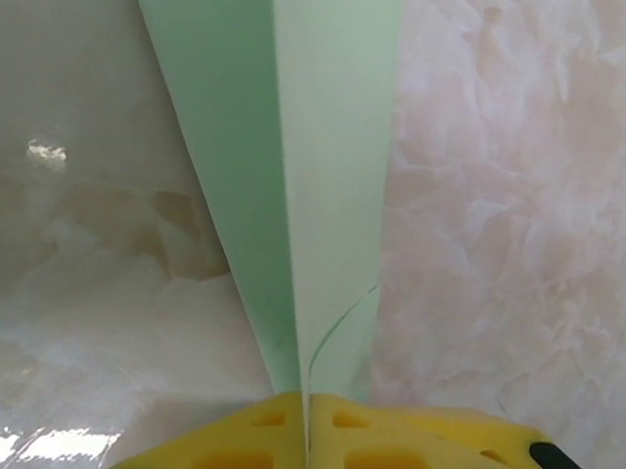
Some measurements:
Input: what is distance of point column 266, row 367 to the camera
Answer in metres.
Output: Somewhere near 0.146 metres.
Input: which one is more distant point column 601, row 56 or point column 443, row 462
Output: The farther one is point column 601, row 56.
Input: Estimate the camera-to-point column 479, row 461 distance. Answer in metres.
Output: The depth is 0.068 metres.
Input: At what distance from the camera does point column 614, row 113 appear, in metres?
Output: Somewhere near 0.224 metres.
